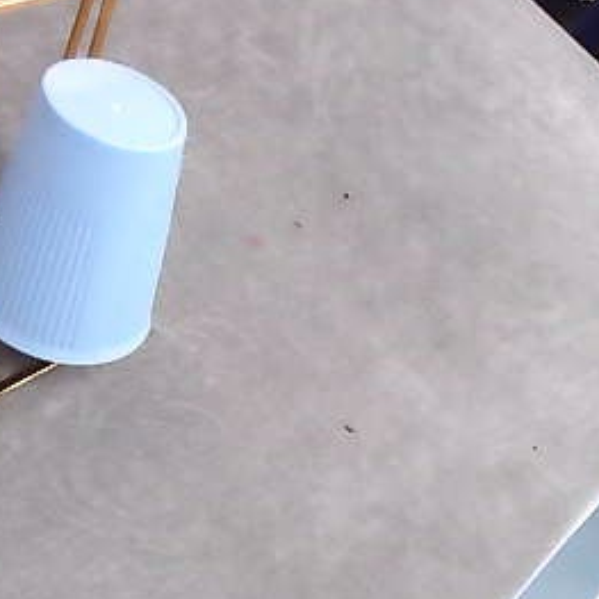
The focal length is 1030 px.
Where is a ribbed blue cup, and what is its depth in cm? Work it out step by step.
Pixel: (60, 276)
Endpoints: (34, 356), (145, 76)
Apparent span = sqrt((145 - 34)^2 + (356 - 76)^2) = 301 px
Actual span: about 12.7 cm
Depth = focal length * actual span / apparent span = 1030 * 12.7 / 301 = 43.5 cm
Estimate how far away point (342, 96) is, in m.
0.73
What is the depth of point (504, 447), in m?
0.61
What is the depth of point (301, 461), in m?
0.54
